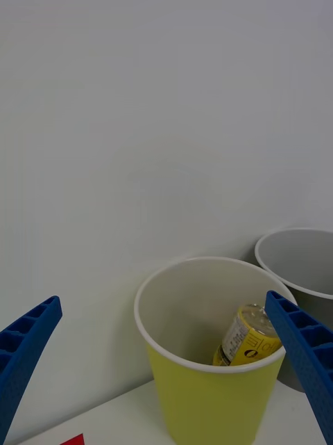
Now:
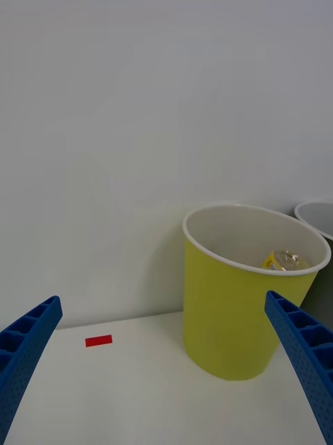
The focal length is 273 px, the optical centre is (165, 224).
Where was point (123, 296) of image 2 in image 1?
[89, 382]
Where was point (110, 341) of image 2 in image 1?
[83, 443]
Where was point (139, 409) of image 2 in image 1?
out of view
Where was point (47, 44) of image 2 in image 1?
out of view
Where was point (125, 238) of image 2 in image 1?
[75, 327]
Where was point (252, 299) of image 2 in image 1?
[224, 393]
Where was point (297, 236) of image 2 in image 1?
[261, 287]
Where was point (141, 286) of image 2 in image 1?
[107, 367]
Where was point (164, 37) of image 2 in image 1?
[67, 108]
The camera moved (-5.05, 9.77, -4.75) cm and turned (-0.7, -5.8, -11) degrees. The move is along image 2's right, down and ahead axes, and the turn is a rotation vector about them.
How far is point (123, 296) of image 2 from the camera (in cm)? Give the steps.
Match in image 1: (89, 382)
Lens distortion: small
With the camera's turn undone = (89, 382) rotated by (0.7, 5.8, 11) degrees = (91, 359)
Parallax in y = 359 - 296 = 63 px
Pixels from centre = 359 - 224 = 135 px
Depth = (focal length * move down - pixels from centre * move ahead) / parallax = (273 * 9.77 - 135 * (-4.75)) / 63 = (2667.21 - (-641.25)) / 63 = 3308.46 / 63 = 52.5 cm
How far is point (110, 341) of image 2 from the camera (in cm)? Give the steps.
Match in image 1: (83, 443)
Lens distortion: small
With the camera's turn undone = (83, 443) rotated by (0.7, 5.8, 11) degrees = (75, 415)
Parallax in y = 415 - 341 = 74 px
Pixels from centre = 415 - 224 = 191 px
Depth = (focal length * move down - pixels from centre * move ahead) / parallax = (273 * 9.77 - 191 * (-4.75)) / 74 = (2667.21 - (-907.25)) / 74 = 3574.46 / 74 = 48.3 cm
